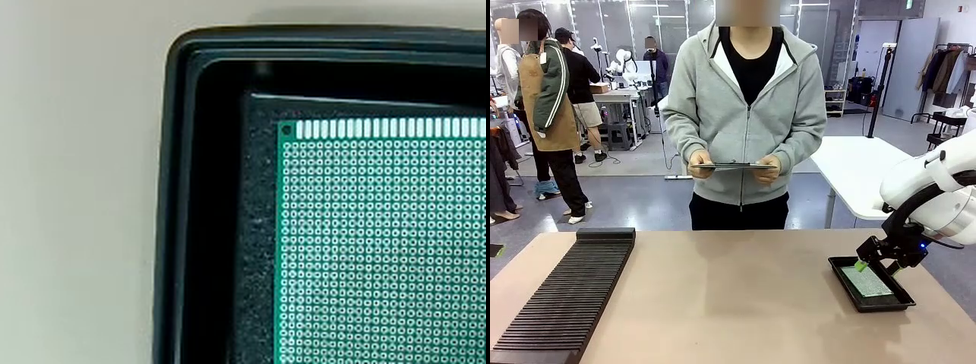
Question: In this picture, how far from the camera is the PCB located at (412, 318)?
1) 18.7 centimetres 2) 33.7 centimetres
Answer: 1

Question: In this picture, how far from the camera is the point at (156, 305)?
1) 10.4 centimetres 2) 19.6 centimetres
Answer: 2

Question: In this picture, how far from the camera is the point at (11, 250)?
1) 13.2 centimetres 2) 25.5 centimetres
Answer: 2

